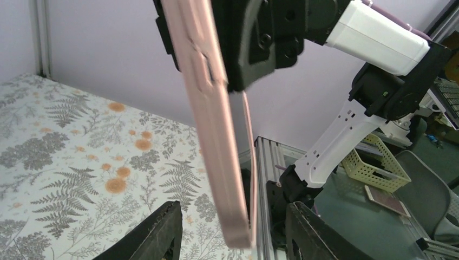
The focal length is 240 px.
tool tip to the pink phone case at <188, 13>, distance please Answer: 2.9 inches
